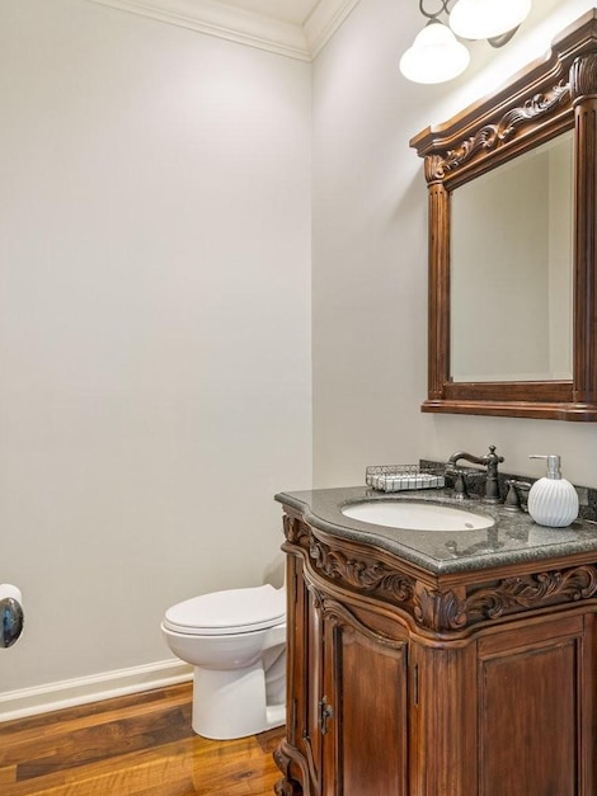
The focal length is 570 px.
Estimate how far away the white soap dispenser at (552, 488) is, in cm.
126.3
